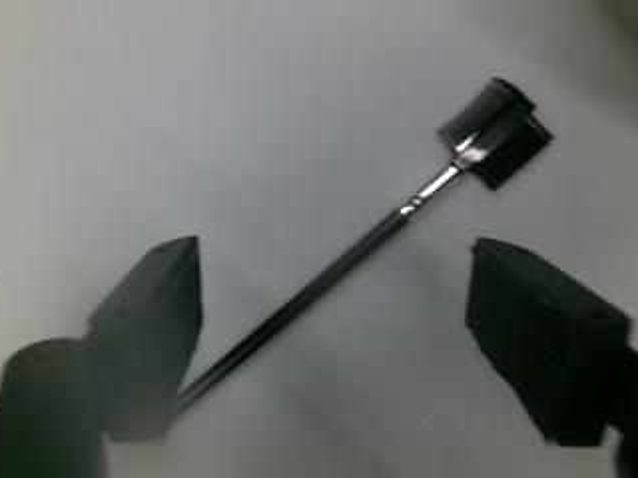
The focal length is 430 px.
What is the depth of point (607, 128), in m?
0.126
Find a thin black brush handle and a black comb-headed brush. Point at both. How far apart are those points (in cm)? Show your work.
Thin black brush handle: pixel (383, 232), depth ≈ 13.8 cm
Black comb-headed brush: pixel (495, 136), depth ≈ 13.0 cm
Offset in the image plane ≈ 4.3 cm
Depth offset = 13.8 − 13.0 = 0.8 cm
Distance = √(offset in the image plane² + depth offset²) = √(4.3² + 0.8²) = 4.4 cm
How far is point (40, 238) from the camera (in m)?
0.164
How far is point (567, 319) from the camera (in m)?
0.066
